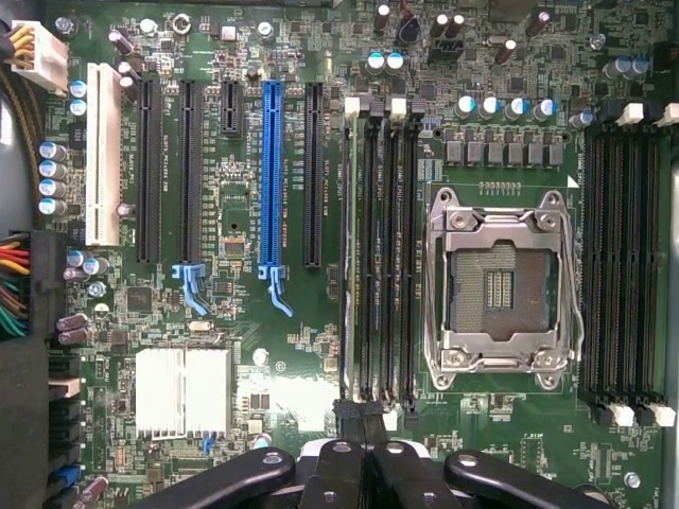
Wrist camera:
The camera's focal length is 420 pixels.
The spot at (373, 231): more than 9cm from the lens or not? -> Yes
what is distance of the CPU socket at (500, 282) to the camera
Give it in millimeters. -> The CPU socket at (500, 282) sits about 215mm away.
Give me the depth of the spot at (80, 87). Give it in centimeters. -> Roughly 20.3cm.
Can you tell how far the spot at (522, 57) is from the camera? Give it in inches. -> It's roughly 8.5in from the lens.
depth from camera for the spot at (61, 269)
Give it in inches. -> Roughly 8.0in from the viewpoint.
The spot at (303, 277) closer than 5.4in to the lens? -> No
